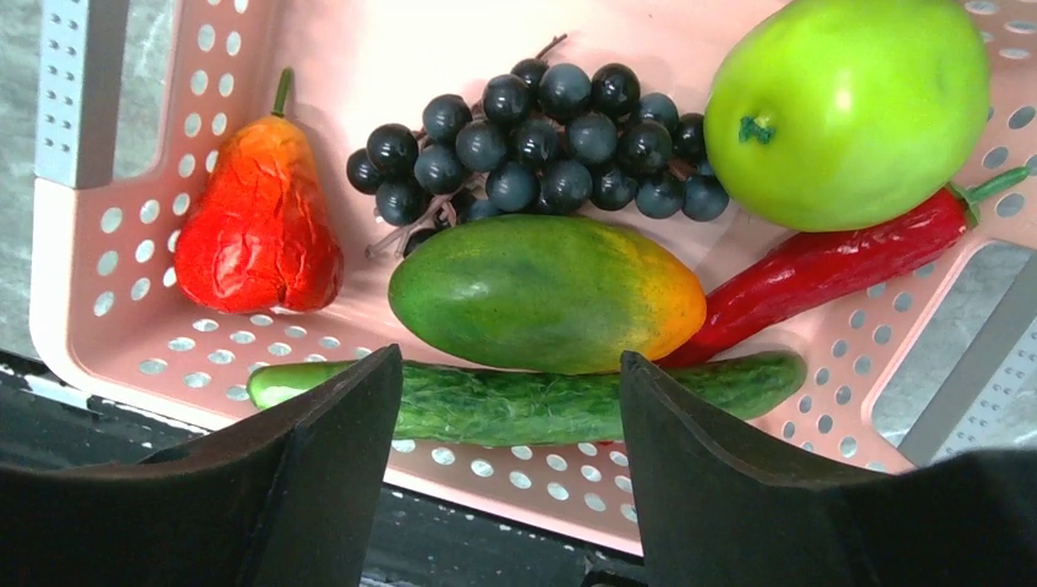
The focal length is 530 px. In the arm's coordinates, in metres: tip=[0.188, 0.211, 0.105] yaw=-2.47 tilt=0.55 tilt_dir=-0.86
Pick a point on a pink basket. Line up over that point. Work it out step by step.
Pink basket: at (163, 355)
Going straight down, the gripper lands at: (511, 330)
Error right in the picture ≈ -0.123 m
Error up in the picture ≈ -0.015 m
Picture right, in the arm's axes = (cos(yaw), sin(yaw)) = (cos(-2.47), sin(-2.47)) = (-0.783, -0.622)
Picture up, in the arm's axes = (-sin(yaw), cos(yaw)) = (0.622, -0.783)
Move = error right × picture right + error up × picture up = -0.123 × (-0.783, -0.622) + (-0.015) × (0.622, -0.783) = (0.087, 0.088) m
New position = tip + move = (0.188, 0.211) + (0.087, 0.088) = (0.275, 0.299) m
Distance to move = √(0.087² + 0.088²) = 0.124 m
Lined up to begin with (within 0.02 m)? 0.124 ≥ 0.02, so no
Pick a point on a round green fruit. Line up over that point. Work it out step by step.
Round green fruit: at (848, 107)
Going straight down, the gripper lands at: (511, 330)
Error right in the picture ≈ 0.093 m
Error up in the picture ≈ 0.066 m
Picture right, in the arm's axes = (cos(yaw), sin(yaw)) = (cos(-2.47), sin(-2.47)) = (-0.783, -0.622)
Picture up, in the arm's axes = (-sin(yaw), cos(yaw)) = (0.622, -0.783)
Move = error right × picture right + error up × picture up = 0.093 × (-0.783, -0.622) + 0.066 × (0.622, -0.783) = (-0.032, -0.110) m
New position = tip + move = (0.188, 0.211) + (-0.032, -0.110) = (0.156, 0.101) m
Distance to move = √((-0.032)² + (-0.110)²) = 0.115 m
Lined up to begin with (within 0.02 m)? 0.115 ≥ 0.02, so no
